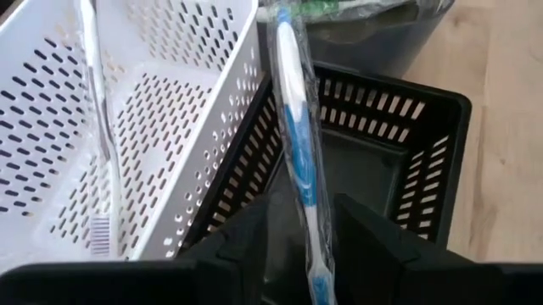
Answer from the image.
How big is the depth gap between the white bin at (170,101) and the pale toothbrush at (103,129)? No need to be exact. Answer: Approx. 5 centimeters
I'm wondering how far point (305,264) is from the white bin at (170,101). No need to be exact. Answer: Approx. 16 centimeters
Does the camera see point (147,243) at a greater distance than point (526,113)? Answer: Nope
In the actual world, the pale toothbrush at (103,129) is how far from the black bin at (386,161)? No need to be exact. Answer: Approx. 19 centimeters
